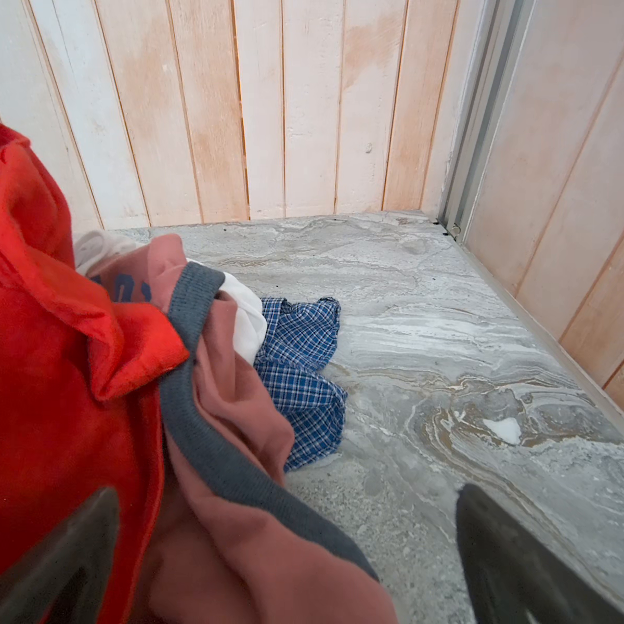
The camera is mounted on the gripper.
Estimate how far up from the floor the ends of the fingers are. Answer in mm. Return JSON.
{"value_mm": 99}

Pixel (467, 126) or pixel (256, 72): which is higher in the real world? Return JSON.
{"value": "pixel (256, 72)"}

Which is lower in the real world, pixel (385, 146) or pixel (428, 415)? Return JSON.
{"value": "pixel (428, 415)"}

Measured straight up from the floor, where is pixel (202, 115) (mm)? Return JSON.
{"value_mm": 117}

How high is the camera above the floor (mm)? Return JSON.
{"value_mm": 197}

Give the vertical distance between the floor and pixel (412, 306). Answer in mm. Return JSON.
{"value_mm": 0}

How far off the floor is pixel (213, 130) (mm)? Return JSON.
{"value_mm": 100}

